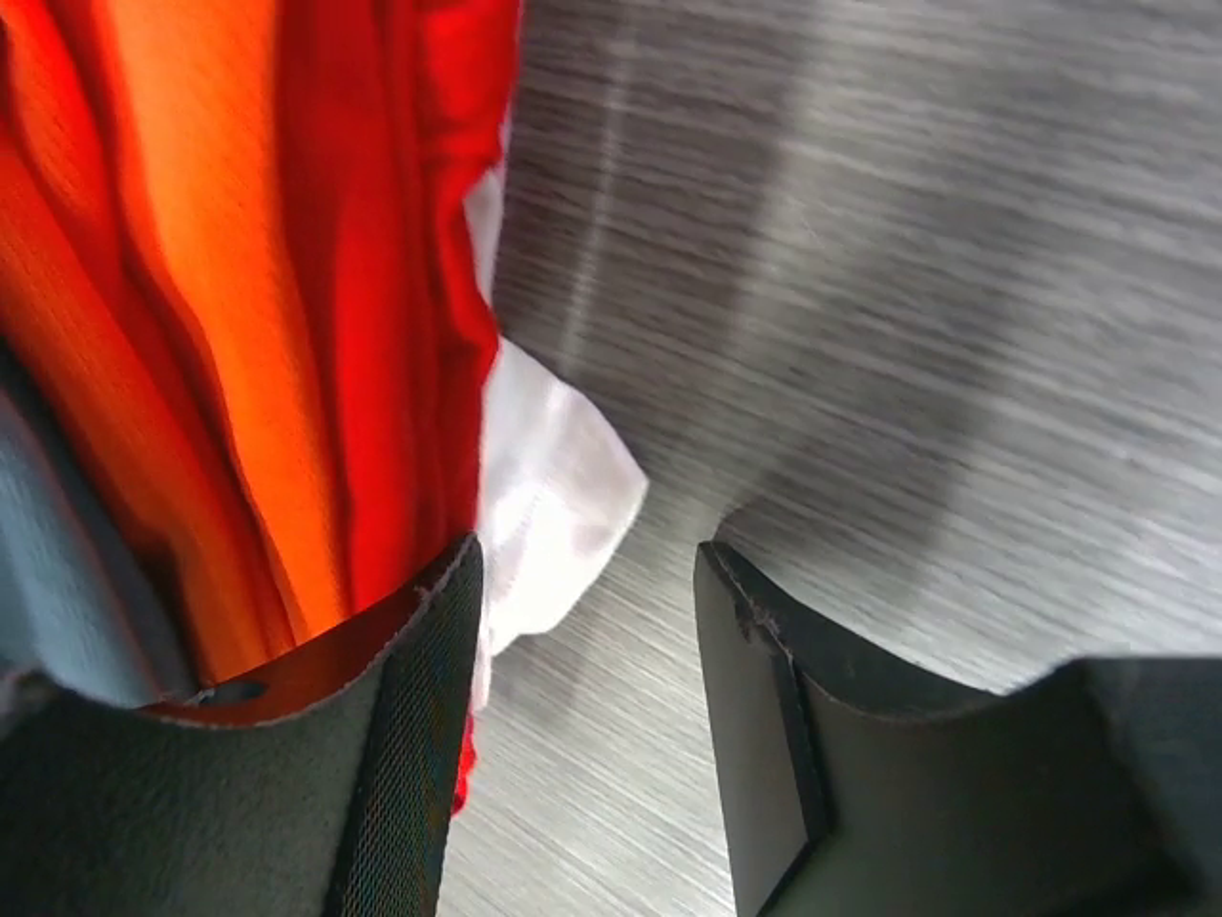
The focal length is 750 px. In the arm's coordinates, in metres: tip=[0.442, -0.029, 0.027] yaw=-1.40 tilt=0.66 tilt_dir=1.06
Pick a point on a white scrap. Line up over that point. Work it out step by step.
White scrap: pixel (556, 488)
Where the gripper would land: (627, 525)
Gap right in the image ≈ -0.015 m
Gap up in the image ≈ 0.006 m
Image right, in the arm's axes = (cos(yaw), sin(yaw)) = (cos(-1.40), sin(-1.40)) = (0.170, -0.985)
Image up, in the arm's axes = (-sin(yaw), cos(yaw)) = (0.985, 0.170)
Move = gap right · image right + gap up · image up = -0.015 · (0.170, -0.985) + 0.006 · (0.985, 0.170) = (0.003, 0.016) m
Goal = tip + move = (0.442, -0.029) + (0.003, 0.016) = (0.445, -0.013) m
Distance to move = √(0.003² + 0.016²) = 0.016 m
Lined up before the move (within 0.02 m)? 0.016 < 0.02, so yes
